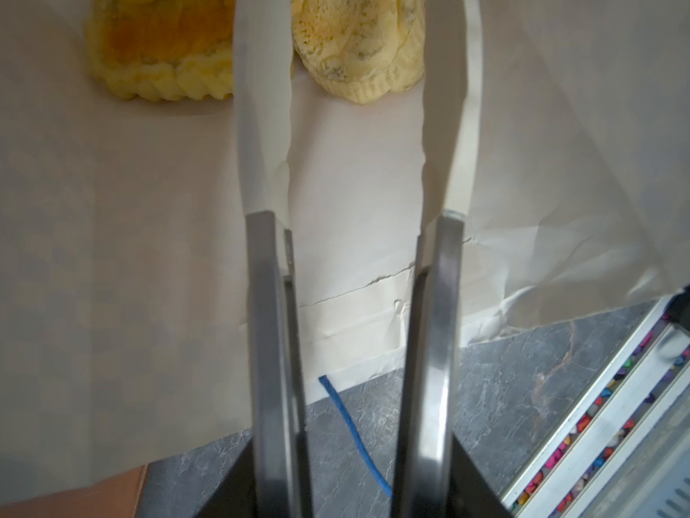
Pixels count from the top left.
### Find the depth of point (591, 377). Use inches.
approx. 9 inches

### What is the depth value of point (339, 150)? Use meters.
approx. 0.21 meters

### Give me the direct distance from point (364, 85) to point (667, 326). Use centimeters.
approx. 29 centimeters

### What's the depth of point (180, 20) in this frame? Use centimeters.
approx. 19 centimeters

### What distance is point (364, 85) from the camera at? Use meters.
approx. 0.18 meters

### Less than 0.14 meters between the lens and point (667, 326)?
no

